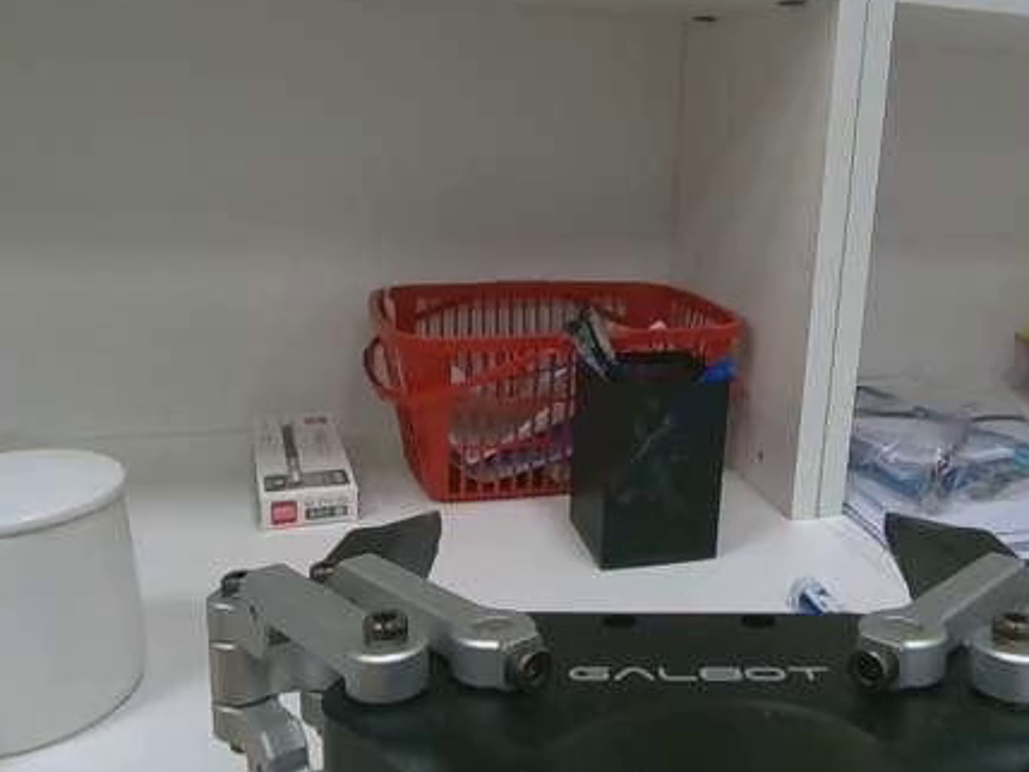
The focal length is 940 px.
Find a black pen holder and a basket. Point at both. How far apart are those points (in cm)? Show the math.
Black pen holder: pixel (648, 430), depth ≈ 53.0 cm
Basket: pixel (473, 363), depth ≈ 58.0 cm
Offset in the image plane ≈ 11.2 cm
Depth offset = 58.0 - 53.0 = 5.0 cm
Total distance = √(offset in the image plane² + depth offset²) = √(11.2² + 5.0²) = 12.3 cm
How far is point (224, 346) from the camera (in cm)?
70.6
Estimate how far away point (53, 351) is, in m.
0.670
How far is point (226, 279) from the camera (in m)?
0.696
